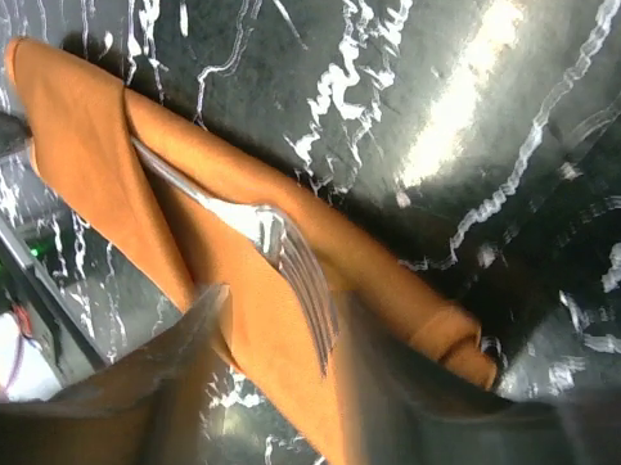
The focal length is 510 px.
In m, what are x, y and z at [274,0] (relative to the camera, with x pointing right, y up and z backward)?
(-0.011, 0.067, -0.145)

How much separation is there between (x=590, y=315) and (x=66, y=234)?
33.0 cm

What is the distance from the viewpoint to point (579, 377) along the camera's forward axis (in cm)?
12.4

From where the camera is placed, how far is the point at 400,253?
14.8 cm

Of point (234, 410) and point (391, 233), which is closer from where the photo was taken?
point (391, 233)

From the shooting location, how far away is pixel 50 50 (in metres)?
0.22

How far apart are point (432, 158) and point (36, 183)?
319 mm

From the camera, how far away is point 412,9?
119mm

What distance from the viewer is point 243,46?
16.1 cm

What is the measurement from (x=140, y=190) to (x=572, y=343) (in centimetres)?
15.4

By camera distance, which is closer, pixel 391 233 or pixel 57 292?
pixel 391 233

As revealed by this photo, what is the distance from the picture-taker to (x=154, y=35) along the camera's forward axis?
0.625 ft

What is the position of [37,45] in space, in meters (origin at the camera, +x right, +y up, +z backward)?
(-0.128, 0.088, -0.227)

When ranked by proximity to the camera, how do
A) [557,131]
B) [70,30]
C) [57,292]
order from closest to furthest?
[557,131]
[70,30]
[57,292]

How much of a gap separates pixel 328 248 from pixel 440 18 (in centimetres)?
6.5

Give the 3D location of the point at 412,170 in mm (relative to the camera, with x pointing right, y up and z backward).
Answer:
(27, 16, -135)

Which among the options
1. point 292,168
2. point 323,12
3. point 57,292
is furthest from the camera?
point 57,292

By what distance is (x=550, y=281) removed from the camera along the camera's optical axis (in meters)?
0.12

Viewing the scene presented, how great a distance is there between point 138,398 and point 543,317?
0.322ft

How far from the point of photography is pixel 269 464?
25.6 centimetres

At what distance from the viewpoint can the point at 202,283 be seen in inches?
7.81

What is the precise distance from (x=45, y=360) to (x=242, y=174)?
465 mm

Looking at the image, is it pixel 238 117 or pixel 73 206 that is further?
pixel 73 206
